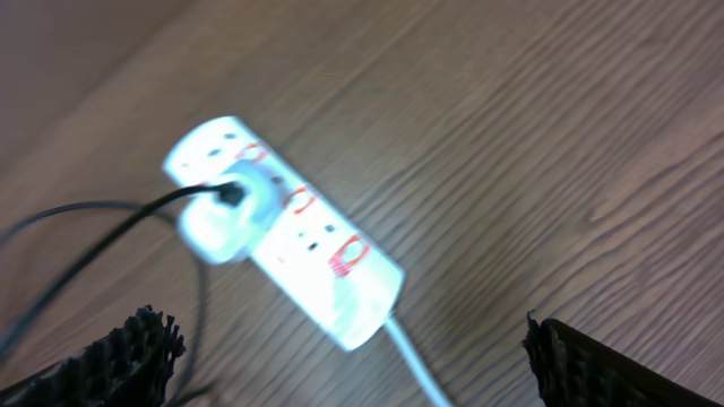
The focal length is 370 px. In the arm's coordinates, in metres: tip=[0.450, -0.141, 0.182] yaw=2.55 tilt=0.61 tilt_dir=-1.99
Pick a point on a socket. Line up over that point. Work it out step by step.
Socket: at (310, 249)
Going straight down, the gripper lands at: (387, 293)
Gap right in the image: about -0.054 m
Gap up in the image: about 0.030 m
Image right, in the arm's axes = (cos(yaw), sin(yaw)) = (cos(2.55), sin(2.55)) = (-0.830, 0.558)
Image up, in the arm's axes = (-sin(yaw), cos(yaw)) = (-0.558, -0.830)
Move = gap right * image right + gap up * image up = -0.054 * (-0.830, 0.558) + 0.030 * (-0.558, -0.830) = (0.028, -0.055) m
New position = tip + move = (0.450, -0.141) + (0.028, -0.055) = (0.478, -0.196) m
Length of the move = sqrt(0.028^2 + (-0.055)^2) = 0.062 m
Lined up already (within 0.02 m)? 0.062 >= 0.02, so no
